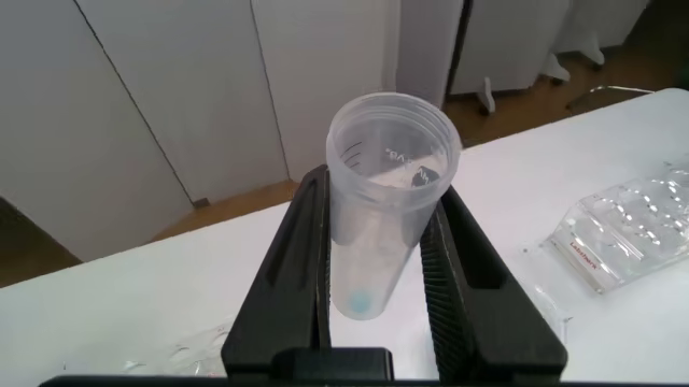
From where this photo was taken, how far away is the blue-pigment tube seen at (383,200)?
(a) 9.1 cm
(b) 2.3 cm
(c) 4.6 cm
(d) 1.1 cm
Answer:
a
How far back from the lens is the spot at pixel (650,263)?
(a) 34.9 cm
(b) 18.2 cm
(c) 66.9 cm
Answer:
a
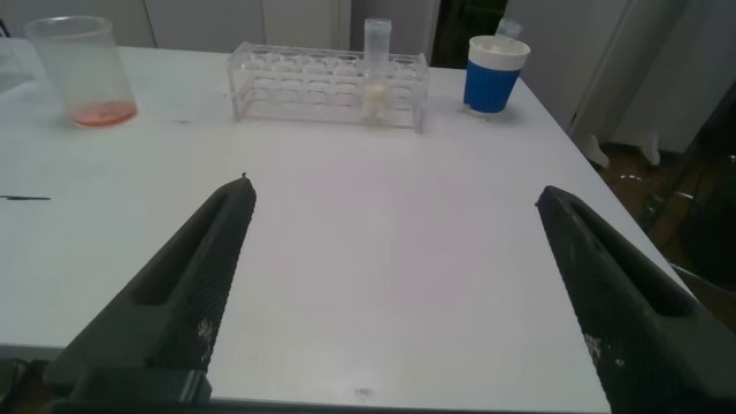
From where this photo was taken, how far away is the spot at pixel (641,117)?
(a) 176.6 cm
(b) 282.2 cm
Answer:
a
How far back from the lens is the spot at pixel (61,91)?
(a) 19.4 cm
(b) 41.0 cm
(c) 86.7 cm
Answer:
b
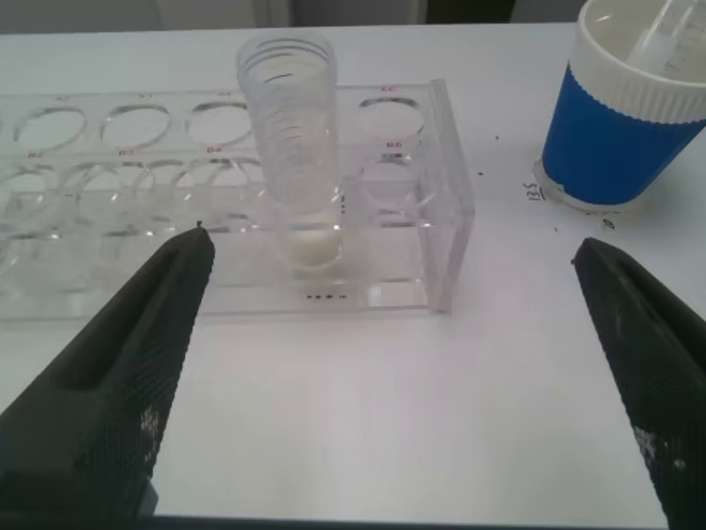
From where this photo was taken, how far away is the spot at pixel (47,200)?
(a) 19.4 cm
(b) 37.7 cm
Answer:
a
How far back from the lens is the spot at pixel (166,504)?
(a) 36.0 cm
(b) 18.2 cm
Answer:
b
